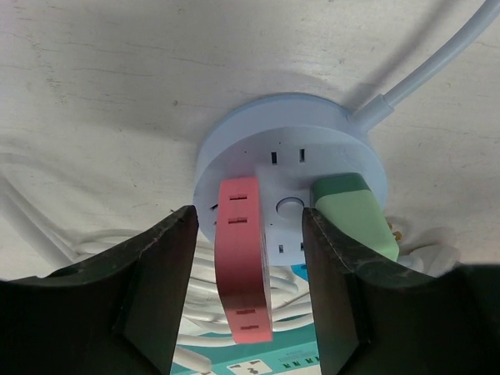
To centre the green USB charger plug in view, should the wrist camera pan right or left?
right
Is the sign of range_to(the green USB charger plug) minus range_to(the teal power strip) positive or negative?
negative
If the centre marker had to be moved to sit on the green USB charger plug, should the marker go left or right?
right
